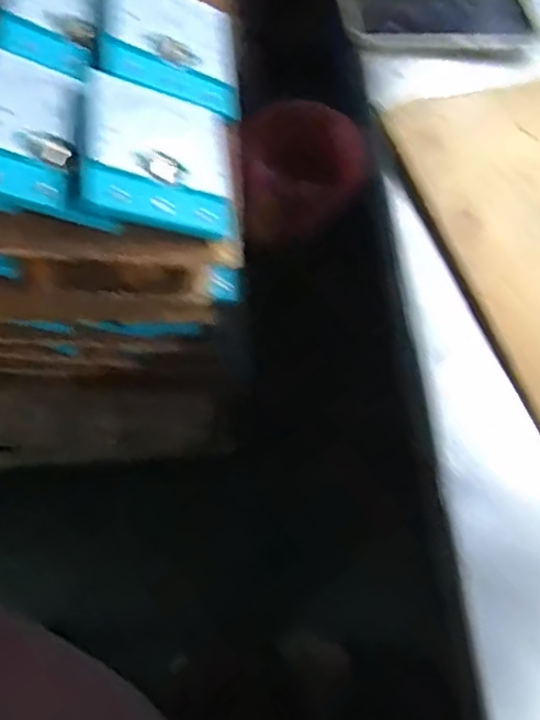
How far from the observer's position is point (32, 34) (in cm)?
43.5

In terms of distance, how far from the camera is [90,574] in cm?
108.6

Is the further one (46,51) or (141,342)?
(141,342)

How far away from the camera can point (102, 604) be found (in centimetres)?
108.2

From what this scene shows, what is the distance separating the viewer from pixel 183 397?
100.2 centimetres

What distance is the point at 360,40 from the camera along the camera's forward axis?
0.47m

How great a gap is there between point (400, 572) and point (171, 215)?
81.7cm

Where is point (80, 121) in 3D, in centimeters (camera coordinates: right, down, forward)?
(-12.8, -16.1, 42.3)

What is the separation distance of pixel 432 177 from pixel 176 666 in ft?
3.02

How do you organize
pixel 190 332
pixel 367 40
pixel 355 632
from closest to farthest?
pixel 367 40 < pixel 190 332 < pixel 355 632

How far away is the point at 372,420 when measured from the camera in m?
1.10

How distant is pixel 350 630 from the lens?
104.4cm

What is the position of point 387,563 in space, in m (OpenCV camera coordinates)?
(0.193, 0.331, 1.062)

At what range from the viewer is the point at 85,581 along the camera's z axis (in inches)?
42.61

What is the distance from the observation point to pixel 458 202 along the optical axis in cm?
40.6

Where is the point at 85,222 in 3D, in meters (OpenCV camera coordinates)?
(-0.119, -0.089, 0.409)

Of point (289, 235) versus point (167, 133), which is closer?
point (167, 133)

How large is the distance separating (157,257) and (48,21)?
0.19 m

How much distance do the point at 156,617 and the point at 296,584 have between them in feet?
0.78

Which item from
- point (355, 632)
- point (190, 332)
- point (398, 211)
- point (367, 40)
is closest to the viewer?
point (398, 211)

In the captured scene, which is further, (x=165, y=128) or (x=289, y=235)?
(x=289, y=235)

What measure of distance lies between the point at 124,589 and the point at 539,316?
0.91 metres

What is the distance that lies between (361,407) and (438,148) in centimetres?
72.3
